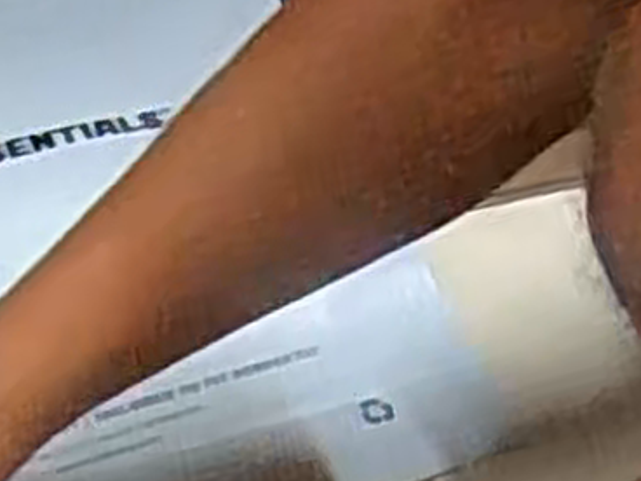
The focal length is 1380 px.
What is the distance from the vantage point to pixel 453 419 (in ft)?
2.071

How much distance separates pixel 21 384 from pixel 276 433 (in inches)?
8.45

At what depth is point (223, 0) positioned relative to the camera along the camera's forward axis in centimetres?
76.3

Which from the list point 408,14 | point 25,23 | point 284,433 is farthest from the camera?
point 25,23

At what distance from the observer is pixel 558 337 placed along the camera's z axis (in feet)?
2.108

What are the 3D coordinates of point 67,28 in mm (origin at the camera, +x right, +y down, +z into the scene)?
(-136, -114, 733)

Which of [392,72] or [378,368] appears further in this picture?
[378,368]

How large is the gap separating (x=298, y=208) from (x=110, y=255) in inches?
2.32

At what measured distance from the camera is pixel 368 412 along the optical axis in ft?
2.036

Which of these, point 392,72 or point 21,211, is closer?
point 392,72

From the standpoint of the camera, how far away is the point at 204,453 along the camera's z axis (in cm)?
59.5

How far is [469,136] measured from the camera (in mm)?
423

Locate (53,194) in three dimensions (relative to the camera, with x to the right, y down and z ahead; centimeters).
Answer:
(-13.0, -2.2, 66.4)

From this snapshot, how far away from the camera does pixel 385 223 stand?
431mm

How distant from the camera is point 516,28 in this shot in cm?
40.7

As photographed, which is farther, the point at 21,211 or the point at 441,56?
the point at 21,211

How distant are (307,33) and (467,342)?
0.841 feet

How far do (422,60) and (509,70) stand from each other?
0.025 metres

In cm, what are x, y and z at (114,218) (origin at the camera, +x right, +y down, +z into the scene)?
(-6.3, -0.7, 42.1)

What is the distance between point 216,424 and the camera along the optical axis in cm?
59.7

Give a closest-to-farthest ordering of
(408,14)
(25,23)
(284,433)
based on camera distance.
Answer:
(408,14), (284,433), (25,23)

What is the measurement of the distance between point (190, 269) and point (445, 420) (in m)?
0.239

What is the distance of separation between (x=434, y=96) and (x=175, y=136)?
0.255 feet
